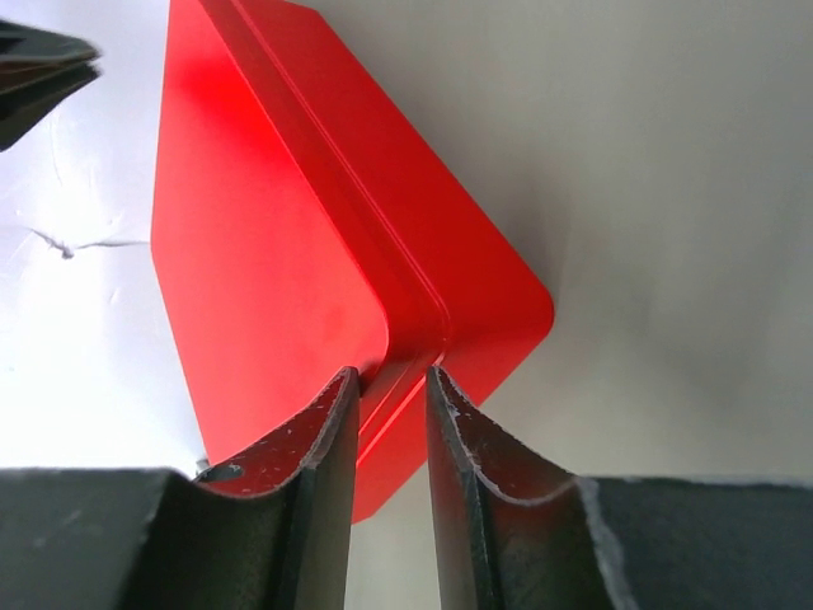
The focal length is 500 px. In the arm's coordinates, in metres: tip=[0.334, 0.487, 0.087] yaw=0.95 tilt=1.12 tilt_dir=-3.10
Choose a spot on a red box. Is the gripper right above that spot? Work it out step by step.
Red box: at (320, 247)
Spot straight below the gripper: (398, 375)
Error right in the image: about -0.029 m
Error up in the image: about 0.039 m
Image right, in the arm's axes = (cos(yaw), sin(yaw)) = (cos(0.95), sin(0.95)) = (0.582, 0.813)
Image up, in the arm's axes = (-sin(yaw), cos(yaw)) = (-0.813, 0.582)
Move = error right * image right + error up * image up = -0.029 * (0.582, 0.813) + 0.039 * (-0.813, 0.582) = (-0.049, -0.001) m
Goal = tip + move = (0.334, 0.487) + (-0.049, -0.001) = (0.285, 0.486) m
Length of the move = sqrt((-0.049)^2 + (-0.001)^2) = 0.049 m
Lined up (within 0.02 m)? 0.049 >= 0.02, so no
